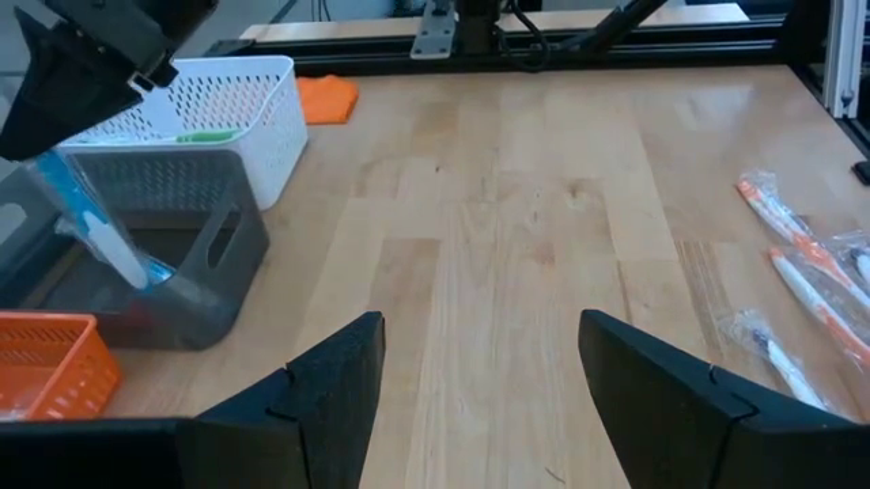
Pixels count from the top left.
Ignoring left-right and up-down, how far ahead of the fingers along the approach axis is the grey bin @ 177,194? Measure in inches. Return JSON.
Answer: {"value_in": 11.2}
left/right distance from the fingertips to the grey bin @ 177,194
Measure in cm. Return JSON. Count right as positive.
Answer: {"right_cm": -24.4}
